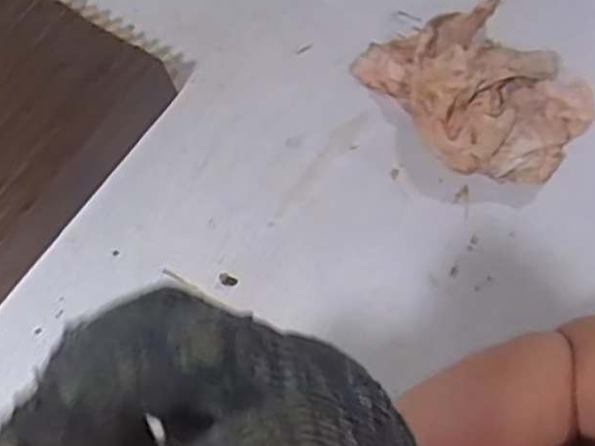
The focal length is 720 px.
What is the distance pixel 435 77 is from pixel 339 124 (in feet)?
0.318

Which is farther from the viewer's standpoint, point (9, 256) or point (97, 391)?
point (9, 256)

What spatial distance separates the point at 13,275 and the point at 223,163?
196 millimetres

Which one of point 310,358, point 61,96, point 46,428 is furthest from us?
point 61,96

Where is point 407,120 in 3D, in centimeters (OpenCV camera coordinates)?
(10.0, -9.2, 64.6)

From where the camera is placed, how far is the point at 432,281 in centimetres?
59.4

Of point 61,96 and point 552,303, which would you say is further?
point 61,96

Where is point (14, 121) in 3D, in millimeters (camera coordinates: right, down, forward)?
(-230, -83, 619)

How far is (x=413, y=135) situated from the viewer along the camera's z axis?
0.637 meters

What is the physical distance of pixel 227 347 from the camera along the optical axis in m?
0.187

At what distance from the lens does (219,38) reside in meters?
0.707

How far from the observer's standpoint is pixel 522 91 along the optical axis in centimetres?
61.0

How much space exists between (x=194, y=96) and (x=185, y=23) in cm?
8.1

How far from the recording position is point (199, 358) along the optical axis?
7.05 inches

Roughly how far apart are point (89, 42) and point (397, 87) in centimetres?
27.6

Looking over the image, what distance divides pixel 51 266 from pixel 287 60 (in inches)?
11.24

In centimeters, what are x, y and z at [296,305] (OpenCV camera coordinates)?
(0.0, 6.8, 59.4)

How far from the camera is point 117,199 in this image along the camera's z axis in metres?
0.642

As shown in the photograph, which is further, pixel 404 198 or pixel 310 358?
pixel 404 198

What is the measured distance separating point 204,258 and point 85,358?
0.443m

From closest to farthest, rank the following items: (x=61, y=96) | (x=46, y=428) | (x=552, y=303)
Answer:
(x=46, y=428) → (x=552, y=303) → (x=61, y=96)

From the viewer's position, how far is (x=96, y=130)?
2.065 ft

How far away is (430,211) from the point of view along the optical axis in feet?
2.034
